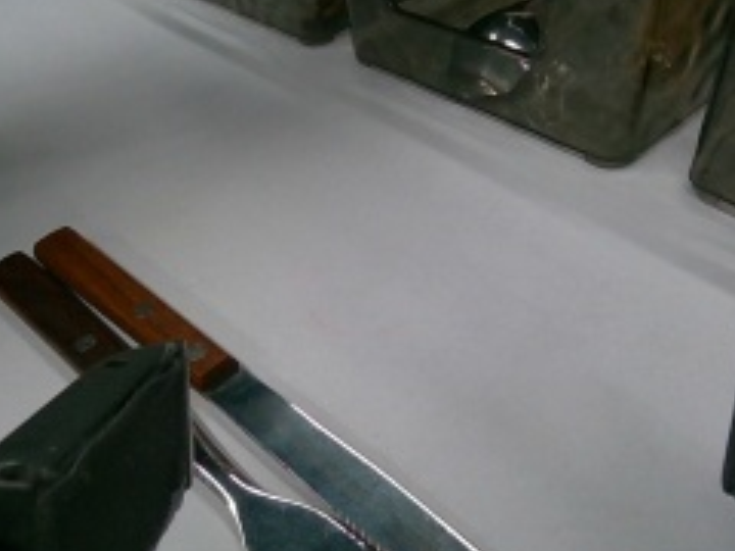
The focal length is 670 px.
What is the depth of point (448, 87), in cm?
27.3
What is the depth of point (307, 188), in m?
0.249
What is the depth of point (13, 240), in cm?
25.1
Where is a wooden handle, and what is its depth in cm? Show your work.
Position in the image: (29, 289)
Opposite edges: (37, 329), (73, 291)
Size in pixels = √((73 − 37)² + (329 − 291)²) = 52 px
True size ≈ 1.6 cm
Distance from the camera = focal length × true size / size in pixels = 670 × 1.6 / 52 = 20.6 cm
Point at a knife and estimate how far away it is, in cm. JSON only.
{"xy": [372, 503], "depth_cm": 15.8}
